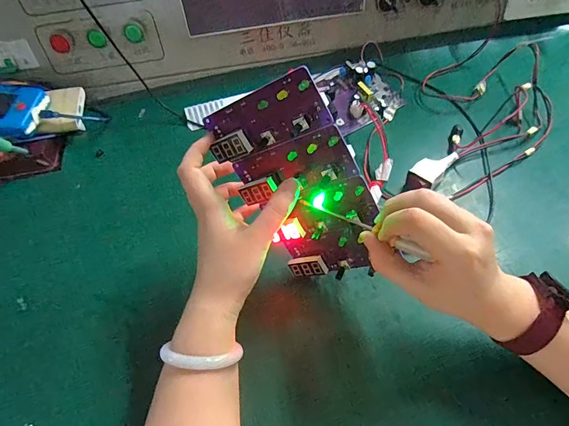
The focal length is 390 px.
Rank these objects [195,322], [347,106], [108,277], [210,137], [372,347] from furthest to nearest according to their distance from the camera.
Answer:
1. [347,106]
2. [108,277]
3. [372,347]
4. [210,137]
5. [195,322]

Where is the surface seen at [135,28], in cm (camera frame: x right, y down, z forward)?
(-20.2, -25.1, 53.3)

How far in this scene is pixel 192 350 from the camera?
28.7 cm

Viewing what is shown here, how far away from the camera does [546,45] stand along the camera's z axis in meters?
0.58

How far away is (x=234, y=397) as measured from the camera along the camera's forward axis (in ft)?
1.00

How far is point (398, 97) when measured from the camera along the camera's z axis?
54.5 centimetres

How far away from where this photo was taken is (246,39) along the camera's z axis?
568mm

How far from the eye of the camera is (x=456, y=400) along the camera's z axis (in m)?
0.34

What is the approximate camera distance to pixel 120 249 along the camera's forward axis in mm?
454

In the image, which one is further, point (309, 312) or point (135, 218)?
point (135, 218)

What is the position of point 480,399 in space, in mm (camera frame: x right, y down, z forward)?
(173, 165, 338)

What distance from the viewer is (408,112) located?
1.756ft

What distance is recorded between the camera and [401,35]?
0.59 m

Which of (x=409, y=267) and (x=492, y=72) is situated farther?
(x=492, y=72)

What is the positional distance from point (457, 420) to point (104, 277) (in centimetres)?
37.7

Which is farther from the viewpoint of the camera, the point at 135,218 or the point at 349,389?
the point at 135,218

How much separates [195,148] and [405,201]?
0.18 metres

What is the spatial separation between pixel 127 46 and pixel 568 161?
0.60 metres

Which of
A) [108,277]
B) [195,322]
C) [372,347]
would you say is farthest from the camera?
[108,277]

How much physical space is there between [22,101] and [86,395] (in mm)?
384

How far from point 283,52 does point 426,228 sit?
16.79 inches

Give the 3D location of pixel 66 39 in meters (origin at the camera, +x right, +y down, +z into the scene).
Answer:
(-0.298, -0.238, 0.536)

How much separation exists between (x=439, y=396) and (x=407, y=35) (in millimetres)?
504
